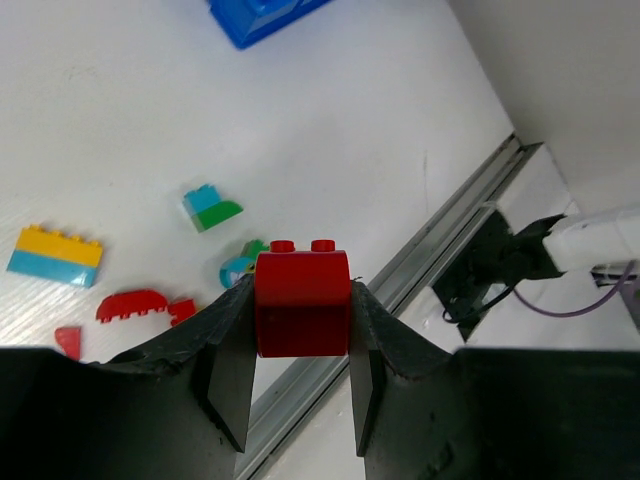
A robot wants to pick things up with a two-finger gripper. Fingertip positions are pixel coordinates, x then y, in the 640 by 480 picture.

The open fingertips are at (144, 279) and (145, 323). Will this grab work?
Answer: Yes

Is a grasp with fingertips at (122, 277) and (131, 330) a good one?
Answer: Yes

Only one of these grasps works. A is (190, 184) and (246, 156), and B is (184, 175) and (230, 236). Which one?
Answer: B

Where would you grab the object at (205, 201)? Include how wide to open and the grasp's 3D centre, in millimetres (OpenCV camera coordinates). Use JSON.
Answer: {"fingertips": [[190, 181], [226, 230]], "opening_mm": 65, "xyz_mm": [-122, -41, 429]}

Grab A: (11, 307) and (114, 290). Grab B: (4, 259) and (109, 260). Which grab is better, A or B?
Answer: B

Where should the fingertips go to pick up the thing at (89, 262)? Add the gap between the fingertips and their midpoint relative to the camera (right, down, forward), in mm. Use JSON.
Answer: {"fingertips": [[48, 291], [72, 224]], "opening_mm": 65, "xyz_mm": [-241, 13, 361]}

